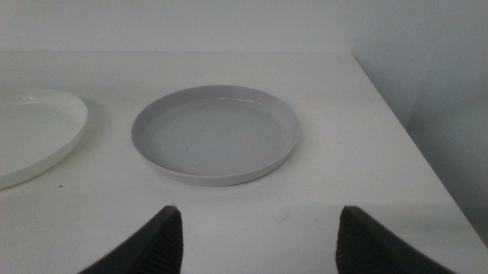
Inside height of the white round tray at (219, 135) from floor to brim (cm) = 1.7
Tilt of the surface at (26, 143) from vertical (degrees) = 89
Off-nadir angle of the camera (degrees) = 54
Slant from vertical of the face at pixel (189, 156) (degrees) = 89
